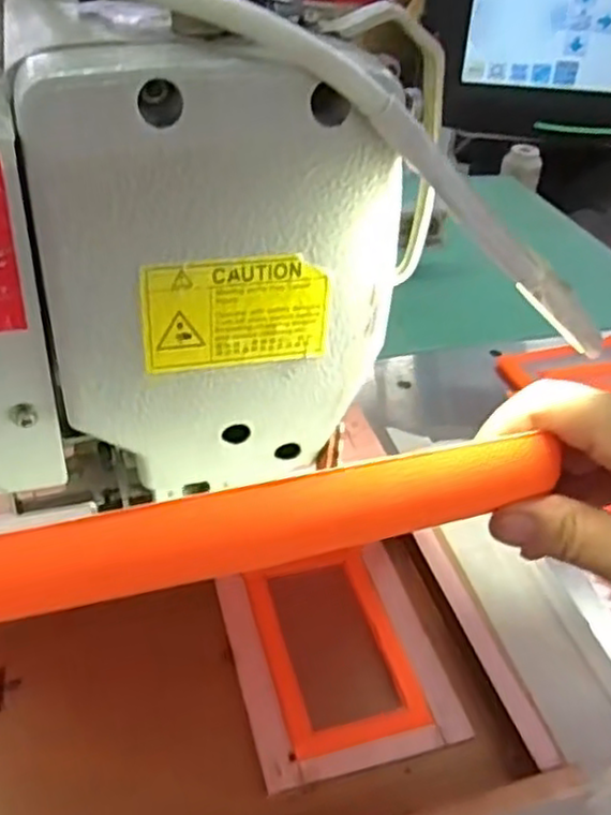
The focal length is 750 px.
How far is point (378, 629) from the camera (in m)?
0.354
